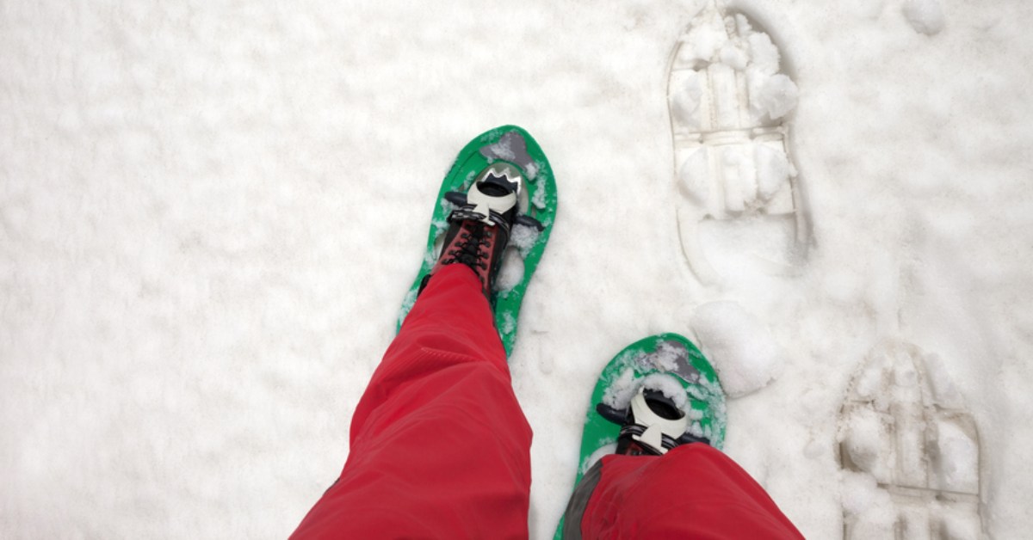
**Question:** Tell me if pixel x=56, y=181 is farther away than the lump of snow seen at x=738, y=347.
**Answer:** yes

**Question:** Tell me if pixel x=46, y=107 is farther away than the snowshoe deck seen at x=522, y=230.
**Answer:** yes

**Question:** If I'm looking through this camera, how far away is pixel x=78, y=331? I need it in centimetres.
**Answer:** 130 centimetres

